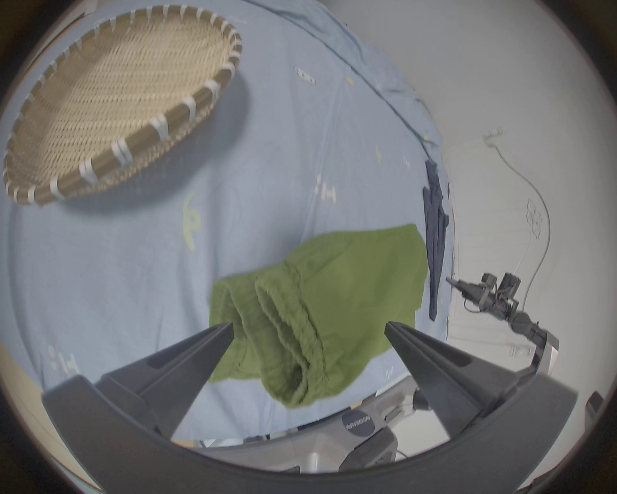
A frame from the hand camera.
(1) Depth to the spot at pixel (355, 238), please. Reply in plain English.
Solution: Depth: 261 millimeters.
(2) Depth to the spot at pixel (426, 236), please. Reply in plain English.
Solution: Depth: 522 millimeters.
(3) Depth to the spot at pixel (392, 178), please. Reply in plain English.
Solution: Depth: 385 millimeters.
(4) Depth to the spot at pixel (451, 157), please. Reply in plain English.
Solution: Depth: 921 millimeters.
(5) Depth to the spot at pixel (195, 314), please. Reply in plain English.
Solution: Depth: 138 millimeters.
